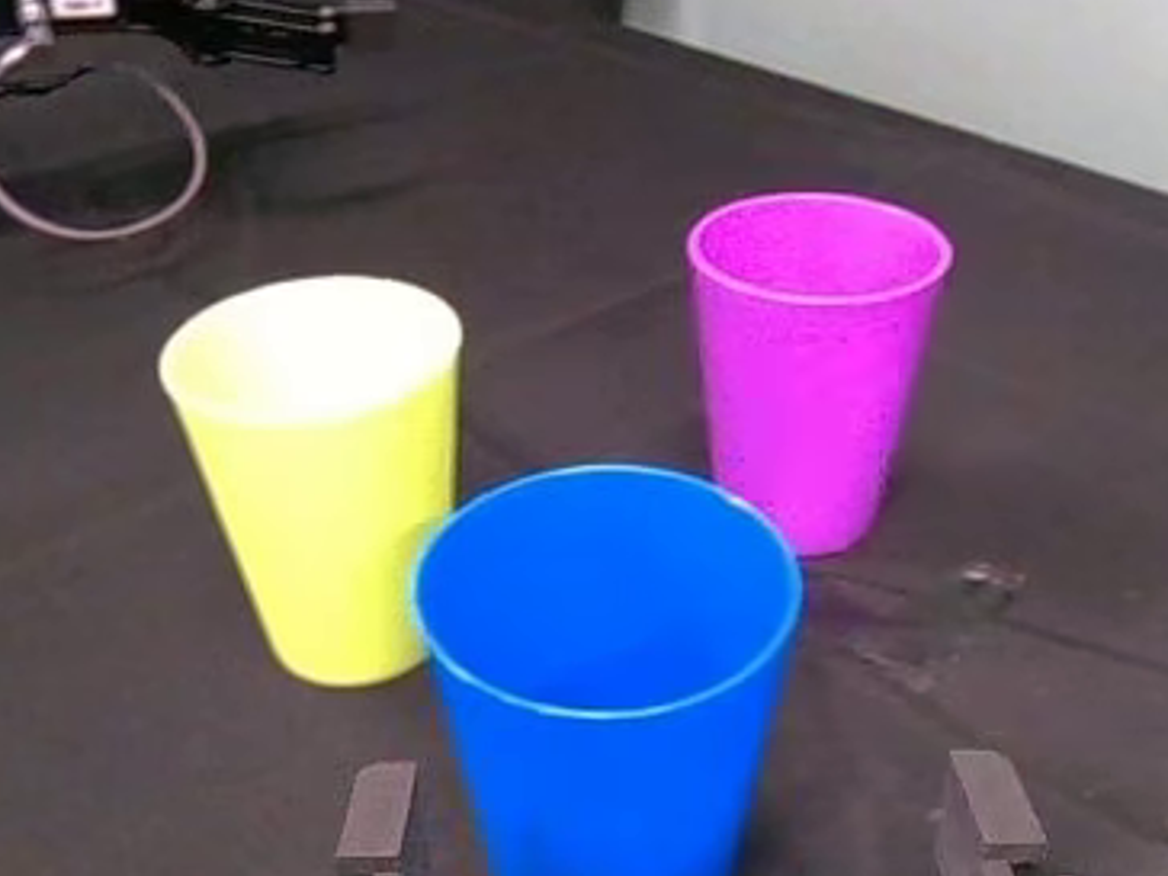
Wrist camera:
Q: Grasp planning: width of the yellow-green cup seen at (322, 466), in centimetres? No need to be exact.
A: Roughly 5 centimetres.
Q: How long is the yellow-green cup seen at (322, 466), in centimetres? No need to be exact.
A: I'd guess 10 centimetres.
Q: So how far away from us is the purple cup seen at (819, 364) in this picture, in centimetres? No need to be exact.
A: Somewhere near 30 centimetres.
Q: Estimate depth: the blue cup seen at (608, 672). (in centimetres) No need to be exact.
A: I'd say 26 centimetres.
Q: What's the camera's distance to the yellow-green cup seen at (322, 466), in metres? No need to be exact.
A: Depth: 0.26 metres.
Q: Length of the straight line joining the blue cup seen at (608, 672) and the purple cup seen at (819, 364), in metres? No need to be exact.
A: Close to 0.09 metres.
